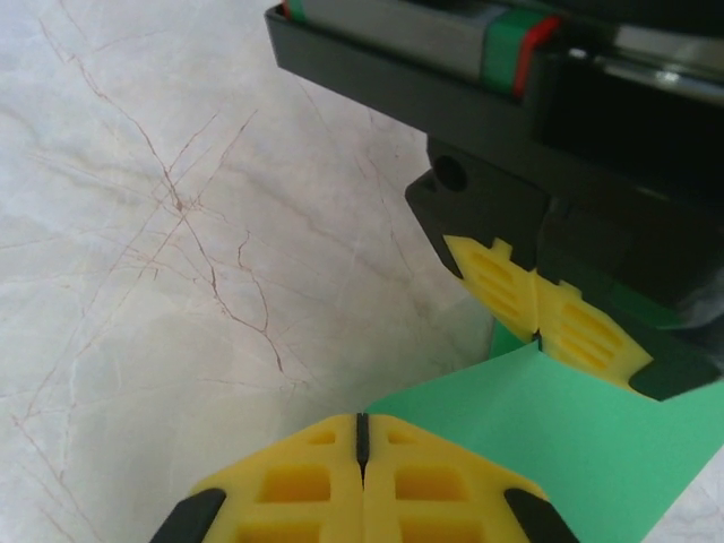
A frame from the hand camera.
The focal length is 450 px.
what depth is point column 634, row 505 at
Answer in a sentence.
The distance from the camera to point column 634, row 505 is 14.9 centimeters.
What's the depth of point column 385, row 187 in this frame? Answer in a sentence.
Relative to the camera, point column 385, row 187 sits at a depth of 14.4 centimeters.
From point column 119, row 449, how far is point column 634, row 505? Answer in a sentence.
The straight-line distance between point column 119, row 449 and point column 634, row 505 is 16.1 centimeters.
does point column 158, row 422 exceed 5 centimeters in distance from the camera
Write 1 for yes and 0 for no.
1
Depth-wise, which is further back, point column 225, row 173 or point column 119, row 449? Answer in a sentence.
Out of point column 225, row 173 and point column 119, row 449, the one further from the camera is point column 225, row 173.
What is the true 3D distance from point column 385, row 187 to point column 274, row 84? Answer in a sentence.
Point column 385, row 187 and point column 274, row 84 sit about 4.6 centimeters from each other.
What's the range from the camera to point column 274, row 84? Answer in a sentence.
The range from the camera to point column 274, row 84 is 13.6 centimeters.
